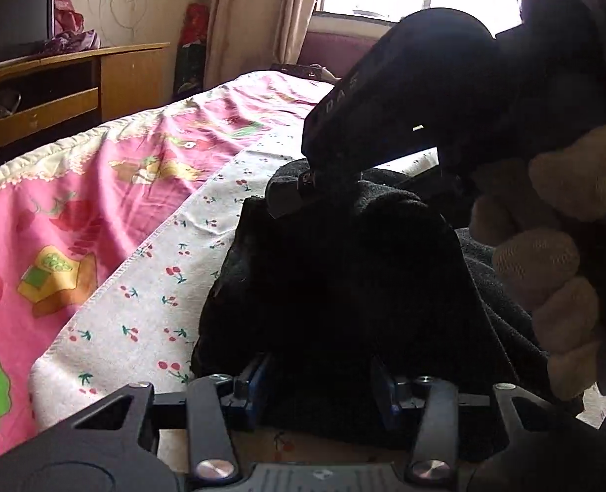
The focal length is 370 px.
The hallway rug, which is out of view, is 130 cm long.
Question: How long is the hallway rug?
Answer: 130 cm

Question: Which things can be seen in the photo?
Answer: Black fabric, black grippers, a hand, patterned bedding, a wooden cabinet, a curtain and a window.

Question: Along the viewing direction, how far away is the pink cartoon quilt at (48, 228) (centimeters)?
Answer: ~27.4 cm

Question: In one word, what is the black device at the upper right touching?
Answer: Fabric

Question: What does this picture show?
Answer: A black piece of fabric lies on a bed with colourful bedding while black gripper devices are positioned around it in a bedroom.

